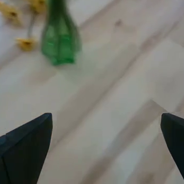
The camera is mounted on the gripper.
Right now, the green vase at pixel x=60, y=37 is 168 mm from the gripper tips.
